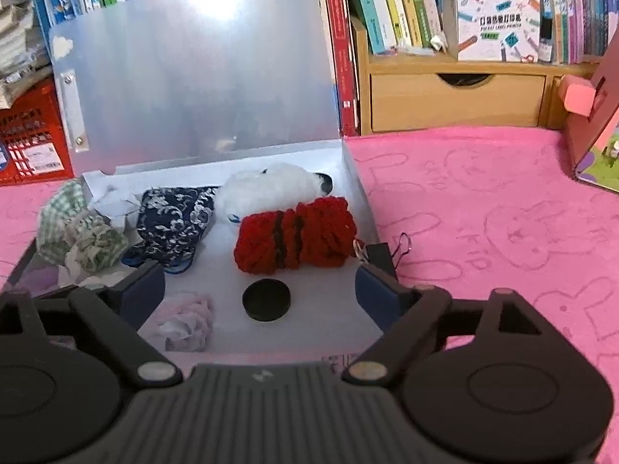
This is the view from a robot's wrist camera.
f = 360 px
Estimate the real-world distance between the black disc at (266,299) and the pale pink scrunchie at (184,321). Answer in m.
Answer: approximately 0.059 m
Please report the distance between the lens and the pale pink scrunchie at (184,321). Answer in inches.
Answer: approximately 8.6 in
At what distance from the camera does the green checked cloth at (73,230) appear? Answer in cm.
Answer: approximately 28.4 cm
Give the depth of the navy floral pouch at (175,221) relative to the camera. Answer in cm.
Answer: approximately 29.2 cm
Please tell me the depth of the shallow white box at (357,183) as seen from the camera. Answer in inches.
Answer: approximately 11.7 in
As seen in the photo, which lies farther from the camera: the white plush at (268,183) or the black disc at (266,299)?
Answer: the white plush
